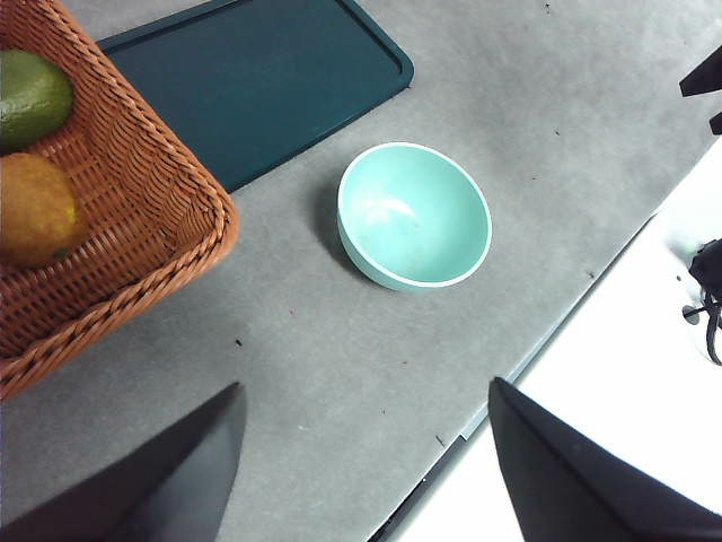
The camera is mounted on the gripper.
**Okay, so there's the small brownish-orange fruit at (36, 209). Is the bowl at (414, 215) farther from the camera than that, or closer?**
farther

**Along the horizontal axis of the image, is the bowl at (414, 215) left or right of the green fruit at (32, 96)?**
right

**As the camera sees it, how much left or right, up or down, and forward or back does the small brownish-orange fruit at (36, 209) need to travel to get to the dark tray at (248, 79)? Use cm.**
8.7 cm to the right, 12.9 cm up, 14.7 cm forward

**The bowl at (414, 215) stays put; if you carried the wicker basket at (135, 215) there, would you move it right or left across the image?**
right

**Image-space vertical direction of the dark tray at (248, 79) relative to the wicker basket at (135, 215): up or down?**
up

